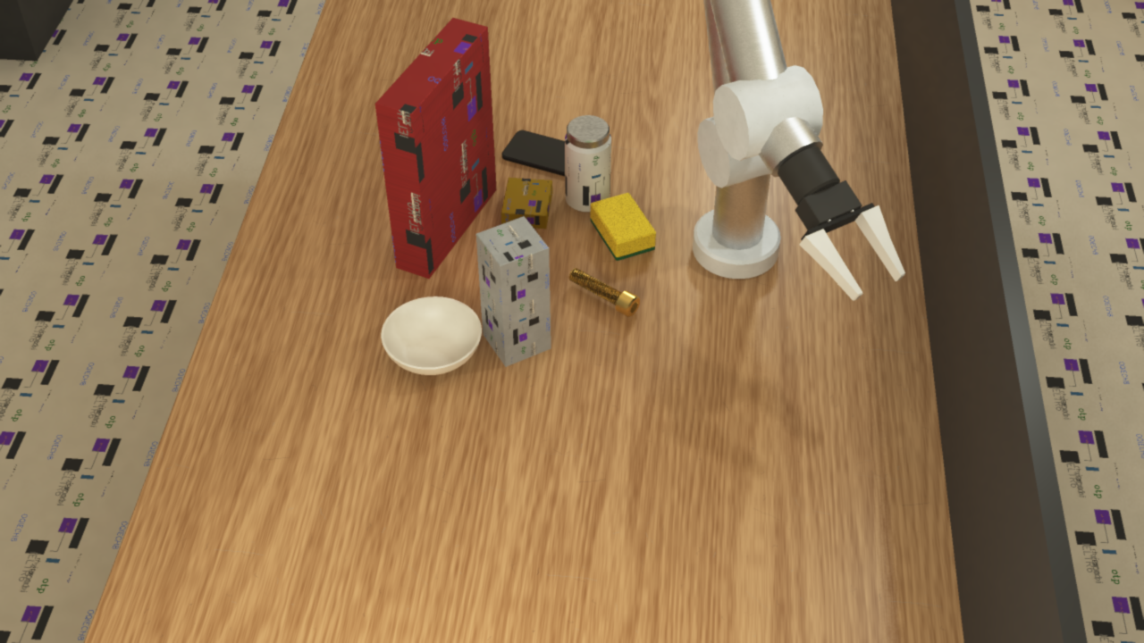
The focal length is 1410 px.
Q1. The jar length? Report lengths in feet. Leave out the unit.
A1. 0.5

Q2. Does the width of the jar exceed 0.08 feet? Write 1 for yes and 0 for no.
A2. 1

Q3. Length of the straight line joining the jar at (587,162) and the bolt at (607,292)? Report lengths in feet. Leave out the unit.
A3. 0.7

